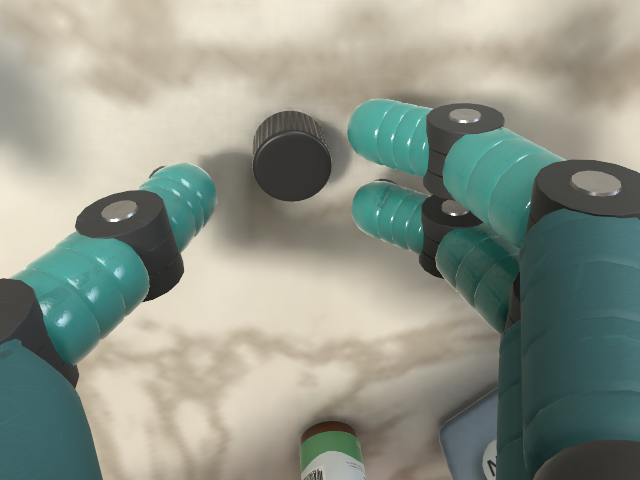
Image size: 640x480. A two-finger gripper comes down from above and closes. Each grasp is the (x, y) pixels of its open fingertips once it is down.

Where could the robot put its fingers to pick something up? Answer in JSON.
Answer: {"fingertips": [[212, 158], [366, 140]]}

